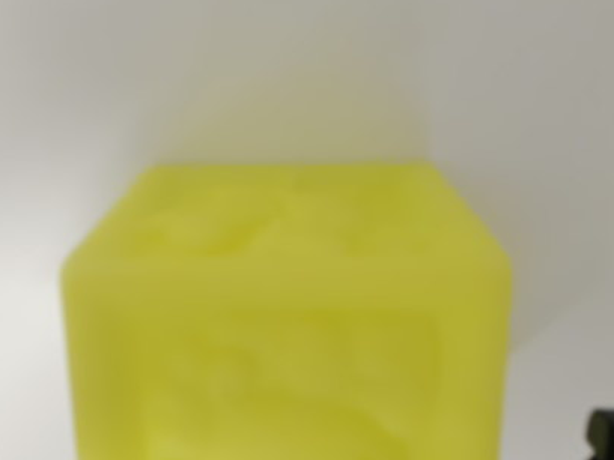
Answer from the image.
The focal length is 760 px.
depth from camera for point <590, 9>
Maybe 13.2 cm.

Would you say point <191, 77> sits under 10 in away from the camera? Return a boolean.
true

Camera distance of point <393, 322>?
9.2 cm or so.

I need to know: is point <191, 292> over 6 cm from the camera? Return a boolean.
true

